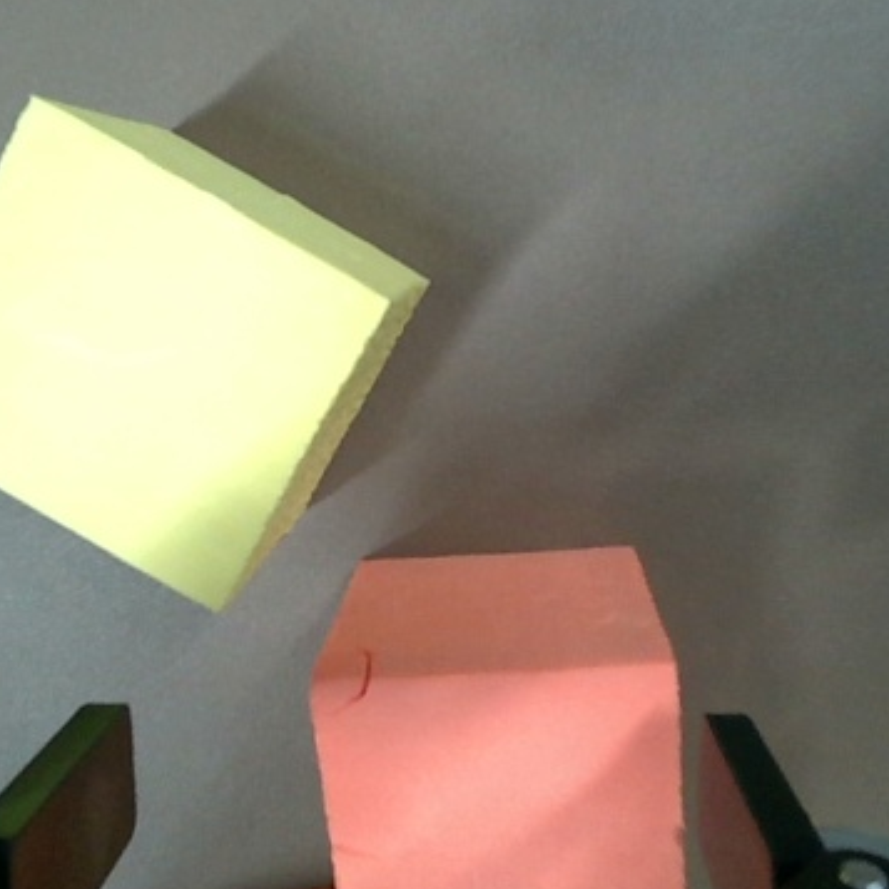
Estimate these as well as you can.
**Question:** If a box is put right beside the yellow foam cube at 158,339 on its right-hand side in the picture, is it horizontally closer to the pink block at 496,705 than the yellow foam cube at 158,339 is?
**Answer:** Yes

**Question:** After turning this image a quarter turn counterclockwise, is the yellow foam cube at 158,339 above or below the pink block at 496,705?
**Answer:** Below

